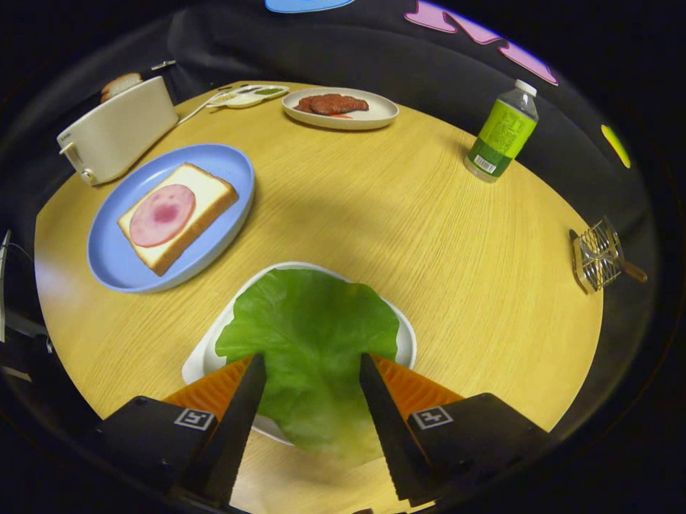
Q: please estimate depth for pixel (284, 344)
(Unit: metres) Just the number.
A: 0.145
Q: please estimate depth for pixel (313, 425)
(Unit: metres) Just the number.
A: 0.114
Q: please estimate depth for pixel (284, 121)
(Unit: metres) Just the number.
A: 0.326
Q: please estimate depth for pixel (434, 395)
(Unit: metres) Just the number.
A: 0.087
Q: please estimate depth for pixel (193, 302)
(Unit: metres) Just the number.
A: 0.172
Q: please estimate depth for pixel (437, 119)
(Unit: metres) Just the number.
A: 0.382
